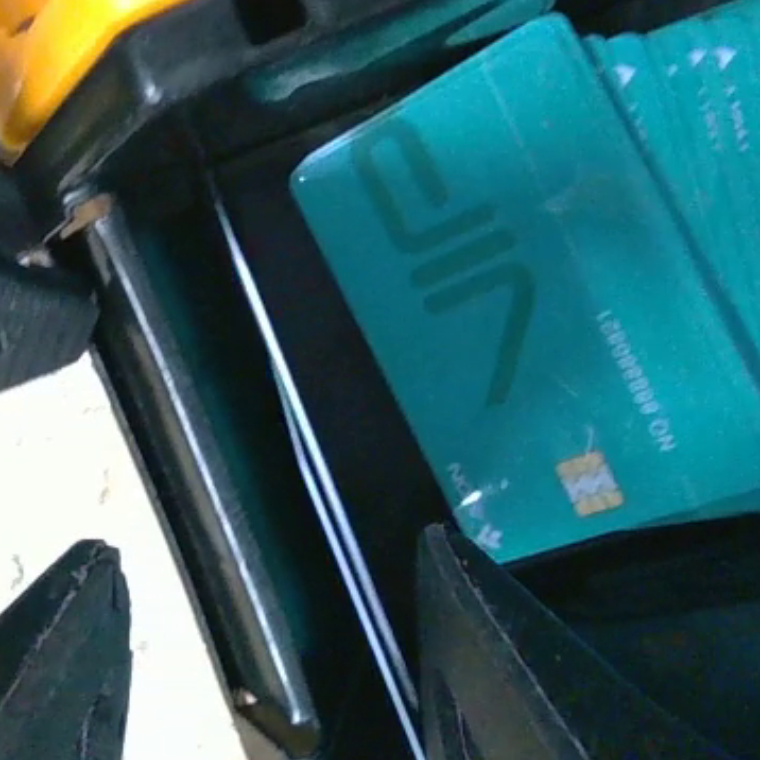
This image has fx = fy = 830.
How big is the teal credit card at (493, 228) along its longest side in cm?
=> Maybe 9 cm.
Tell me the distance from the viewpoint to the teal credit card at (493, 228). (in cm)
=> 15 cm, roughly.
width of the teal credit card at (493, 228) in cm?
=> Around 6 cm across.
